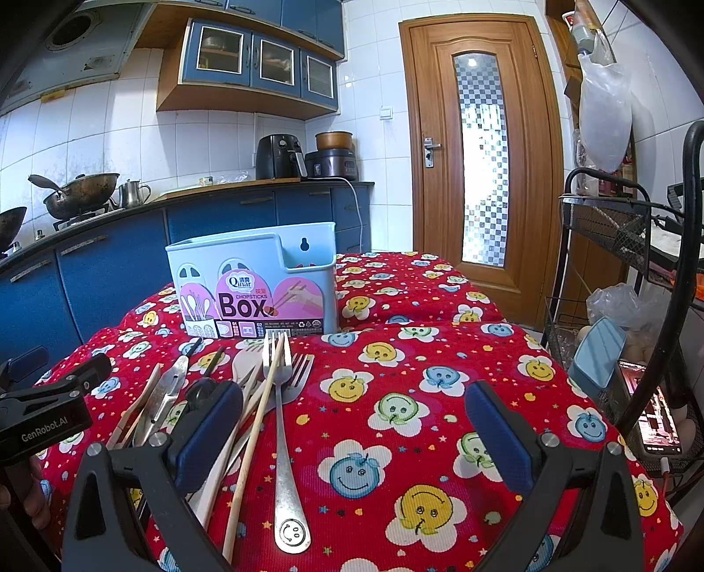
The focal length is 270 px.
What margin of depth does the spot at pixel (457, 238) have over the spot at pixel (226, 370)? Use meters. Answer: 1.21
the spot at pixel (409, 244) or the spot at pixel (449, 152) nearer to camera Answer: spot at pixel (449, 152)
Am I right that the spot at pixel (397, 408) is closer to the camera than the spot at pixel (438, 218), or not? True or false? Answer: true
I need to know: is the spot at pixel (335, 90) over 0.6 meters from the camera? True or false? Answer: true
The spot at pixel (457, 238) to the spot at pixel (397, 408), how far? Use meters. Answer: 1.45
